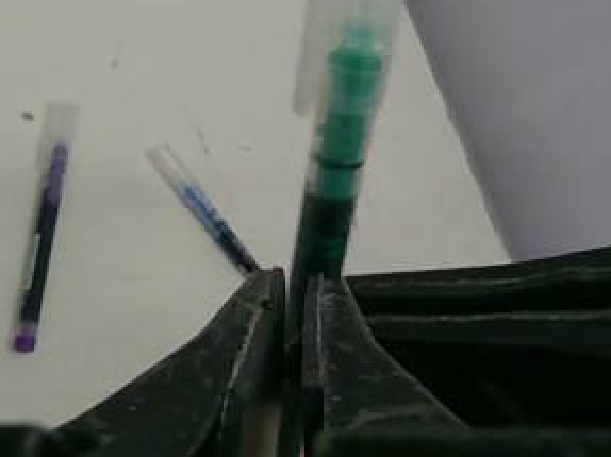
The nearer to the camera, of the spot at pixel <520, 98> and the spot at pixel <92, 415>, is the spot at pixel <92, 415>.
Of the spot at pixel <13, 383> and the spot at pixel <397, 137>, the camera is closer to the spot at pixel <13, 383>.
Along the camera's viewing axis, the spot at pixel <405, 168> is 25.5 inches out.
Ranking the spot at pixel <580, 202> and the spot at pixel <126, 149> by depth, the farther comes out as the spot at pixel <580, 202>.
